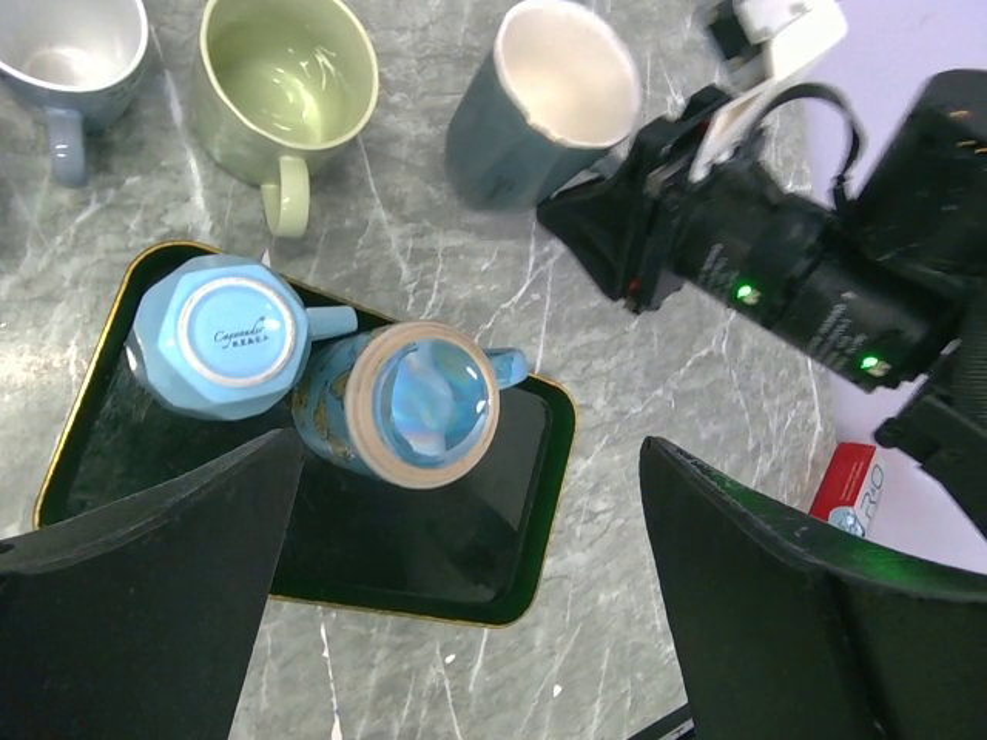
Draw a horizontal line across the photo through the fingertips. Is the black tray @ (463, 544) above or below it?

Below

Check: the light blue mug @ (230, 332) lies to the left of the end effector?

Yes

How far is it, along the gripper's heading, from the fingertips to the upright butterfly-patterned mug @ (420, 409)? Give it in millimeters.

About 94 mm

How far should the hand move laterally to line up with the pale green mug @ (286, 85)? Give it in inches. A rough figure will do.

Left by 5 in

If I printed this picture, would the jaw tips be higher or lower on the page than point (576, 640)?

Higher

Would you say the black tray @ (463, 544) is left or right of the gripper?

Left

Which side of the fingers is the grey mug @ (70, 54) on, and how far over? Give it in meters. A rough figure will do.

Left by 0.22 m

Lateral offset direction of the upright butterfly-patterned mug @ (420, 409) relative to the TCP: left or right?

Left

